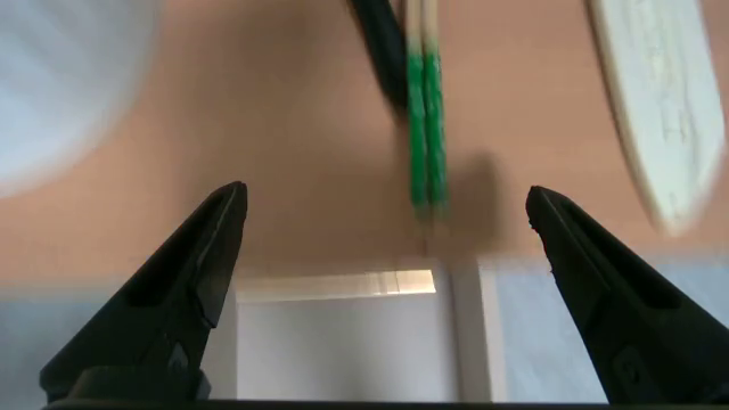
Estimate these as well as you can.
lens-to-point at (x=547, y=65) distance:
18.1 cm
lens-to-knife @ (x=655, y=103) distance:
17.2 cm
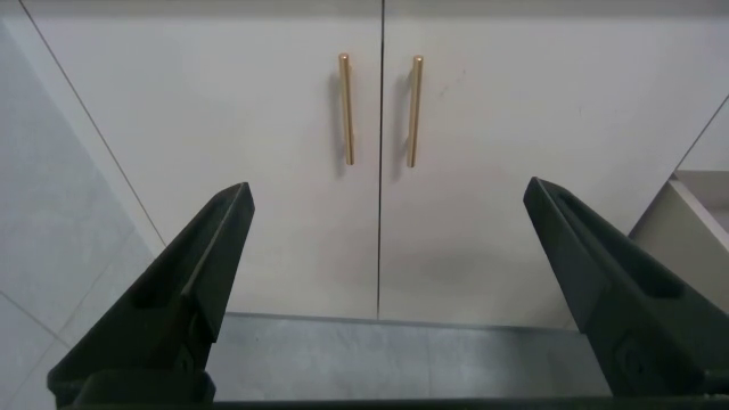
lens-to-cabinet doors @ (x=387, y=170) distance:
50.8 cm
lens-to-point at (x=191, y=138) distance:
48.1 cm
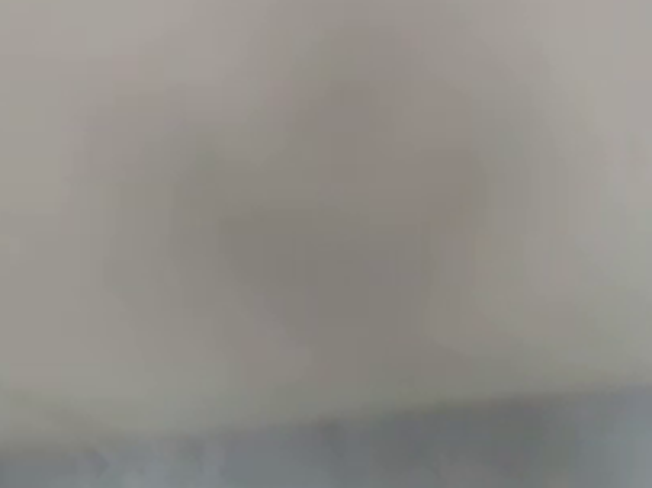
lens-to-point at (x=14, y=226) distance:
37.9 cm
lens-to-point at (x=393, y=104) distance:
31.8 cm
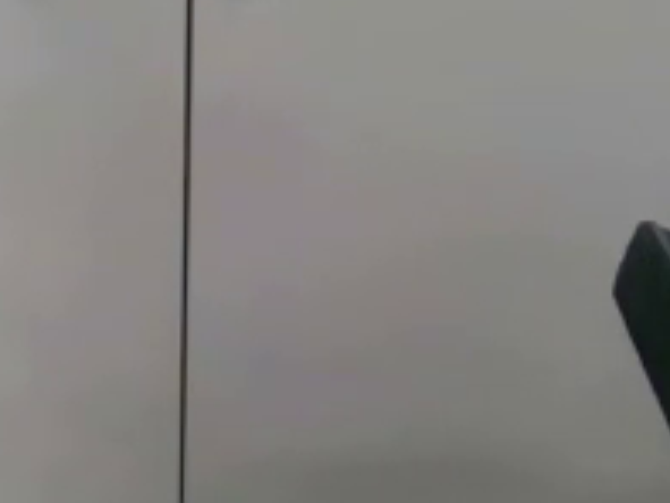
lens-to-point at (x=5, y=266) distance:
52.0 cm
lens-to-cabinet doors @ (x=164, y=69) distance:
46.2 cm
